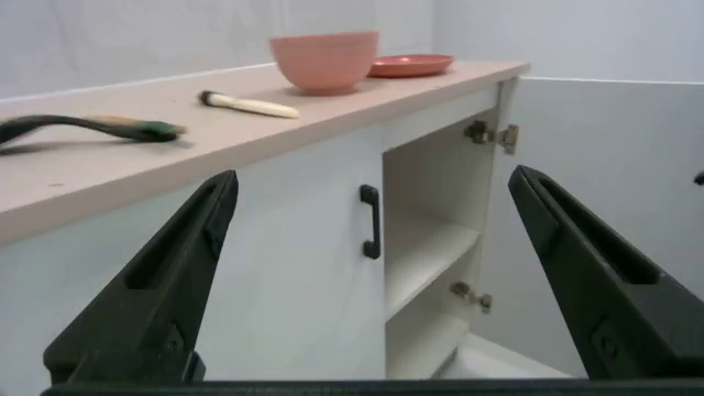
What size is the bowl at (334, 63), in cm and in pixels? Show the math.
True span ~ 12.4 cm
Opposite edges: (279, 67), (373, 61)
Apparent span = sqrt((373 - 279)**2 + (67 - 61)**2) = 94 px
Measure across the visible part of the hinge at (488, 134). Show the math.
True span ~ 10.3 cm
Opposite edges: (466, 130), (517, 140)
Apparent span = sqrt((517 - 466)**2 + (140 - 130)**2) = 52 px
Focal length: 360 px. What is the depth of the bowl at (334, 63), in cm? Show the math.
Distance from the camera = focal length * true span / apparent span = 360 * 12.4 / 94 = 47.5 cm
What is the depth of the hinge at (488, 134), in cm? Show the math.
Distance from the camera = focal length * true span / apparent span = 360 * 10.3 / 52 = 71.3 cm
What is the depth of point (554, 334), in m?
0.82
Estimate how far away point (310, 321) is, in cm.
44.3
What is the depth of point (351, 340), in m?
0.52
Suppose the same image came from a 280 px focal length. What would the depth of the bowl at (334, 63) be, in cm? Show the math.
Distance from the camera = focal length * true span / apparent span = 280 * 12.4 / 94 = 36.9 cm
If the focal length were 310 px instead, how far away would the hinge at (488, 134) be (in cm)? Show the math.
Distance from the camera = focal length * true span / apparent span = 310 * 10.3 / 52 = 61.4 cm
